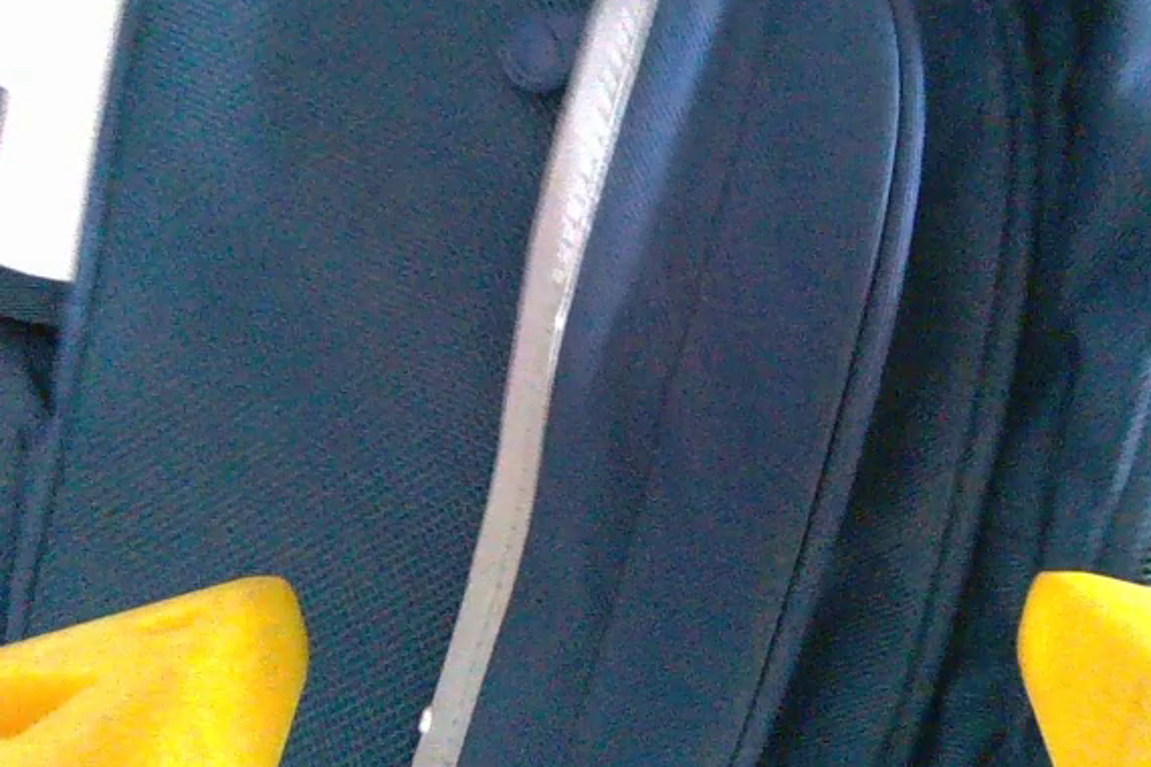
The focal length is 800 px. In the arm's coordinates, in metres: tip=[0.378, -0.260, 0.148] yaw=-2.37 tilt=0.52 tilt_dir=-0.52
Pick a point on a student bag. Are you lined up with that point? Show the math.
Student bag: pixel (305, 348)
Where the gripper would land: (699, 536)
Error right in the image: about -0.082 m
Error up in the image: about 0.034 m
Image right, in the arm's axes = (cos(yaw), sin(yaw)) = (cos(-2.37), sin(-2.37)) = (-0.717, -0.697)
Image up, in the arm's axes = (-sin(yaw), cos(yaw)) = (0.697, -0.717)
Move = error right * image right + error up * image up = -0.082 * (-0.717, -0.697) + 0.034 * (0.697, -0.717) = (0.082, 0.033) m
Target = tip + move = (0.378, -0.260) + (0.082, 0.033) = (0.460, -0.227) m
Distance to move = sqrt(0.082^2 + 0.033^2) = 0.088 m
Lined up (within 0.02 m)? 0.088 >= 0.02, so no
